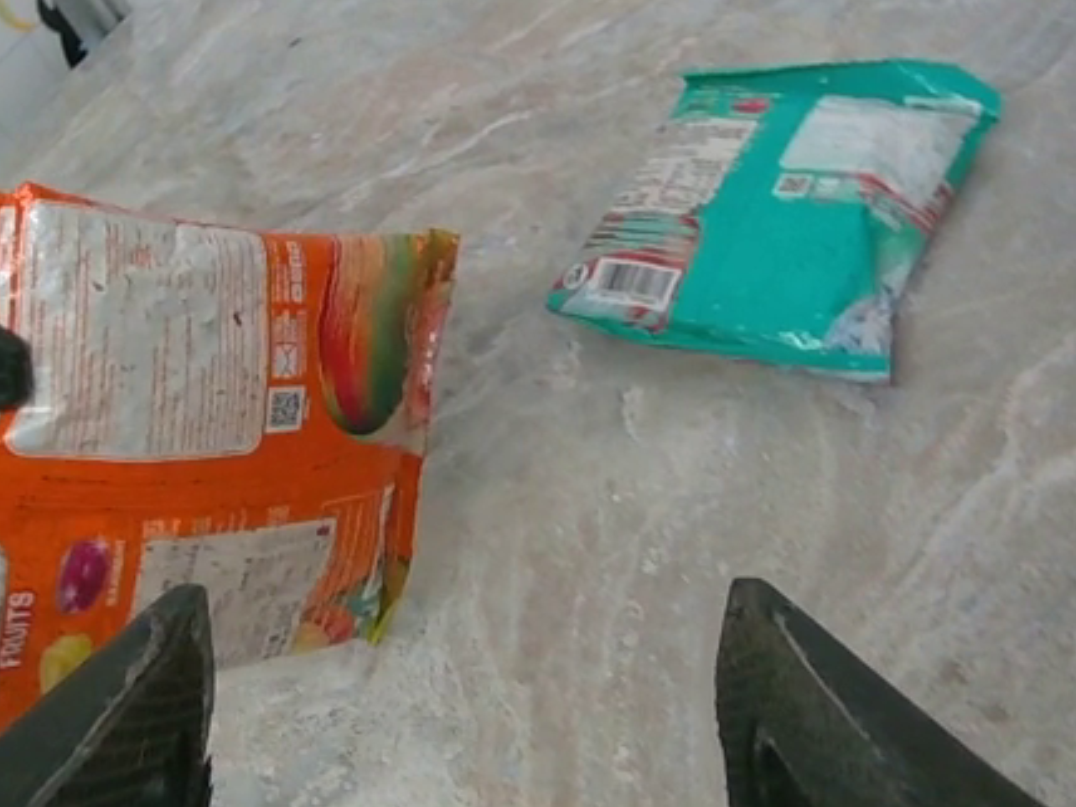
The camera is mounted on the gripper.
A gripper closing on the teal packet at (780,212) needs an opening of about 4.4 inches.
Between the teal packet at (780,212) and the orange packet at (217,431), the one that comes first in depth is the orange packet.
